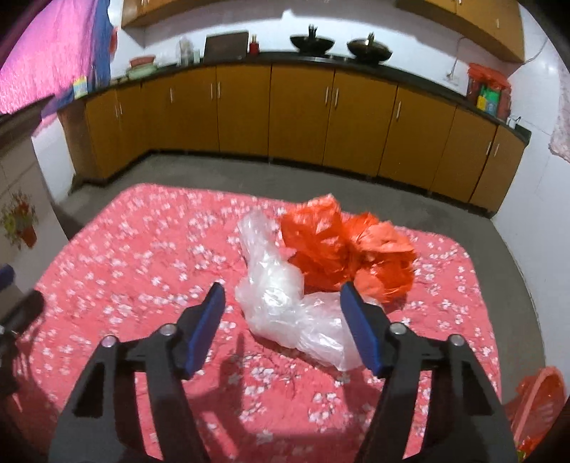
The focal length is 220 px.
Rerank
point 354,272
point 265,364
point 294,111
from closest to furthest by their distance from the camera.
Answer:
point 265,364 → point 354,272 → point 294,111

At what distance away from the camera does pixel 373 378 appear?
0.12 m

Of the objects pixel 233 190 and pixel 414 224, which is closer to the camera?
pixel 414 224

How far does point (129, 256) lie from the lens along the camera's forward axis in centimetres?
20.1

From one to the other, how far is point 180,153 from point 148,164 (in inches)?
11.68

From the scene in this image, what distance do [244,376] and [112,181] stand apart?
1902 mm

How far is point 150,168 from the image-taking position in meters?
1.48

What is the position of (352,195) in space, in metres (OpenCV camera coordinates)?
(0.397, -0.217, 1.222)

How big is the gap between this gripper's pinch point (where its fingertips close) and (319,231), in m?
0.05

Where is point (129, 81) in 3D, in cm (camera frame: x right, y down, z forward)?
(-117.6, -115.0, 104.3)

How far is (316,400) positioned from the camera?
108 mm

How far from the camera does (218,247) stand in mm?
219

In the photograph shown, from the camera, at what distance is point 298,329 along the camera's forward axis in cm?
12.4

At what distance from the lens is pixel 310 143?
1.29m

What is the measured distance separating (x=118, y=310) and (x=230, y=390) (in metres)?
0.12

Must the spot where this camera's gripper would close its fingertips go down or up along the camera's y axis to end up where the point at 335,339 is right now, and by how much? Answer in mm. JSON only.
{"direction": "down", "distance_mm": 28}

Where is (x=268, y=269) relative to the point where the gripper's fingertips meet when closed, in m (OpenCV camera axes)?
(-0.012, -0.011, 0.018)

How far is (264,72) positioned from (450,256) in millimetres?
1321

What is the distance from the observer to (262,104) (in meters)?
1.18

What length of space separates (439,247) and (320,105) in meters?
1.17

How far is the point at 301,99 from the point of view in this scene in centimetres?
111.3

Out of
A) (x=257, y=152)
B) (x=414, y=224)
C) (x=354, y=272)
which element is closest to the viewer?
(x=354, y=272)

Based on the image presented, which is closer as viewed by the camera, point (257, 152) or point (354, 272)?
point (354, 272)

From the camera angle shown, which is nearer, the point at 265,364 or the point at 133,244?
the point at 265,364

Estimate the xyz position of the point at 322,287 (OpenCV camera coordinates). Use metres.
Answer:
(0.029, 0.042, 0.163)

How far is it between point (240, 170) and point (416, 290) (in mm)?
1383

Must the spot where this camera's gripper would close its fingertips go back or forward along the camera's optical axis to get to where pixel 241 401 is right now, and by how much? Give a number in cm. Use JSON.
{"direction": "back", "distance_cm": 2.3}
